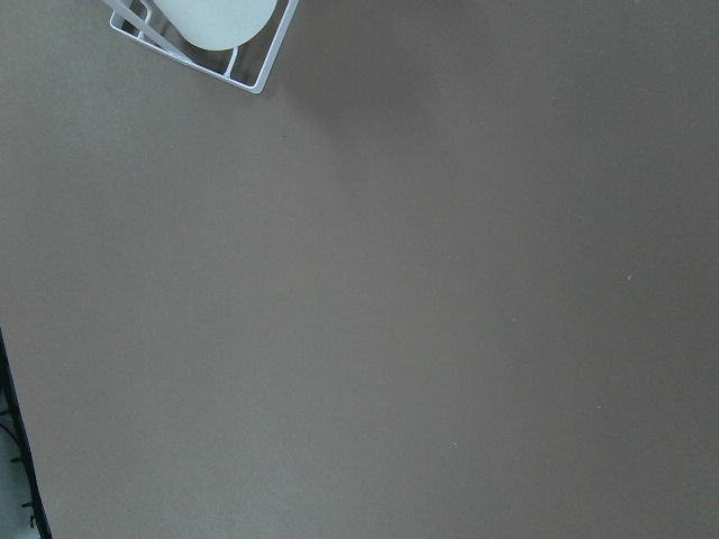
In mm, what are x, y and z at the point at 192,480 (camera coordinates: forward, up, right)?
(437, -174, -140)

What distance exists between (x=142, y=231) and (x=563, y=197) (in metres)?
0.337

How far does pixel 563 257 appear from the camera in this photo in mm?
397

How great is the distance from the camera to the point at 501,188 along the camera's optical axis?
1.310ft

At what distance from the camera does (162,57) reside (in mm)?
423

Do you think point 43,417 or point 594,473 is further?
point 43,417

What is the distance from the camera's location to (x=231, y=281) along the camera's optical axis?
1.396 ft

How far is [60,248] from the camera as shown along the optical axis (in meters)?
0.441

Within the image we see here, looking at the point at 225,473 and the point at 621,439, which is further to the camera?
the point at 225,473

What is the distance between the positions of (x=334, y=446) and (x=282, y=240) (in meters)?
0.171

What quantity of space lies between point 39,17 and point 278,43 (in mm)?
207

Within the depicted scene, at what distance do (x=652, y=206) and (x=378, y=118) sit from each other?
0.216m

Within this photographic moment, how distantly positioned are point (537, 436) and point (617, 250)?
0.154m

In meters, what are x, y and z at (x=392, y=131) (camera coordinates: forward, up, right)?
(0.406, 0.109, 0.025)

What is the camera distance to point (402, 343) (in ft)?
1.354

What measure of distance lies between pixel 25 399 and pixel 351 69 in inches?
15.44

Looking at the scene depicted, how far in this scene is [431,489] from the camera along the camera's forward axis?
0.415 metres

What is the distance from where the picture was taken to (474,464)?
0.411 m

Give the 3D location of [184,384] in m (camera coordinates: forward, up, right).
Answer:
(0.434, -0.093, -0.145)

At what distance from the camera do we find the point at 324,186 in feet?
1.358
